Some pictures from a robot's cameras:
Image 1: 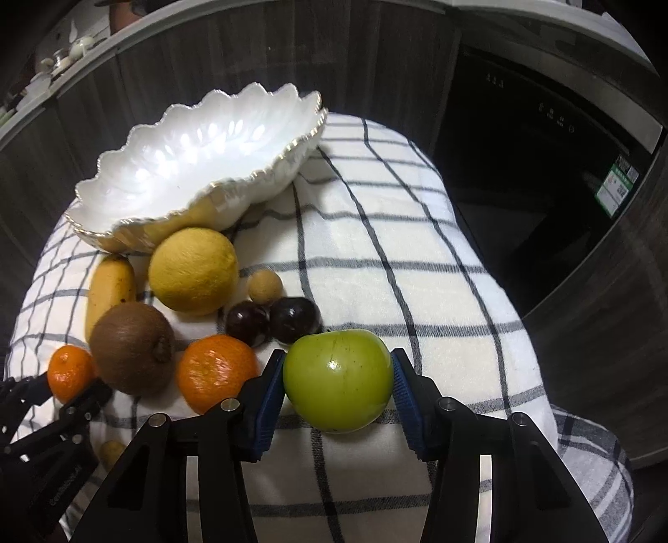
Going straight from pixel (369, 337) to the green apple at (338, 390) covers 26 mm.
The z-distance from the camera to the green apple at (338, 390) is 90 mm.
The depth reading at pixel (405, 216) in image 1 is 213 mm.
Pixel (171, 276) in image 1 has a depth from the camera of 122 mm.
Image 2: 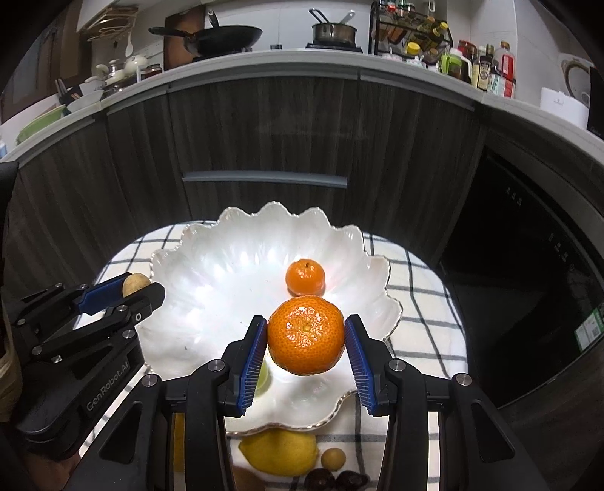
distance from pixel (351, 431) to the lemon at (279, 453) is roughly 85 mm
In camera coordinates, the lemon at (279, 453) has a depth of 127 mm.
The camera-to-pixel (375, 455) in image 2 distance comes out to 156 mm.
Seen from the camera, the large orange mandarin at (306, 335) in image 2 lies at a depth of 108 mm.
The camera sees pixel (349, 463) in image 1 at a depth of 113 mm.
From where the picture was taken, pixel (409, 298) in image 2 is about 298 mm away.
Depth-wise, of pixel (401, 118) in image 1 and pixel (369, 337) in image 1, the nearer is pixel (369, 337) in image 1.
